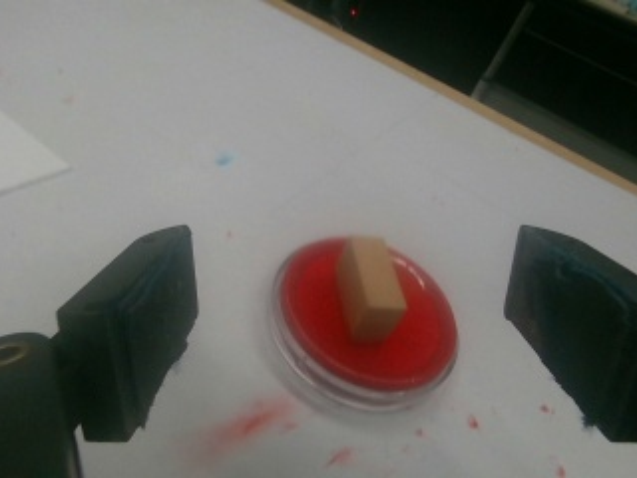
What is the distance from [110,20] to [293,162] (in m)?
0.202

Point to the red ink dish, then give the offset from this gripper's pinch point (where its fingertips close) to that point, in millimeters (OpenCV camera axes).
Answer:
(423, 341), offset (33, 34, 59)

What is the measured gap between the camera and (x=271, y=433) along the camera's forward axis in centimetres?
14.3

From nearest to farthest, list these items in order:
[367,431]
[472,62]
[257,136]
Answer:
[367,431]
[257,136]
[472,62]

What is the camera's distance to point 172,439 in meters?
0.133

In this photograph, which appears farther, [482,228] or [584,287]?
[482,228]

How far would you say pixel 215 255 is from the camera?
7.56 inches

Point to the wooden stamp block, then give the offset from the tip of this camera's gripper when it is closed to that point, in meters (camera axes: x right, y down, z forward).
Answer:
(371, 289), offset (0.010, 0.012, 0.042)

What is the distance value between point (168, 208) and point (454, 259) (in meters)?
0.154

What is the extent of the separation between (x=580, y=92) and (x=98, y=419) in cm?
173.2

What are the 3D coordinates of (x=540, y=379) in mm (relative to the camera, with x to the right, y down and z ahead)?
(101, 64, 196)

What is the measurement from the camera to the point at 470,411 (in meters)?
0.173

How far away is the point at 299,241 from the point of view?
21.5cm

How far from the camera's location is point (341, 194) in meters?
0.255

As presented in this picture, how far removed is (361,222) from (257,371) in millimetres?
111

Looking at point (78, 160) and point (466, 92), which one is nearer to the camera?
point (78, 160)

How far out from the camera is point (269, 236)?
211 millimetres

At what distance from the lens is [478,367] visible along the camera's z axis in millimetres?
190

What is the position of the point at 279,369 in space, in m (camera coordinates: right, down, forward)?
(-0.014, 0.049, 0.161)
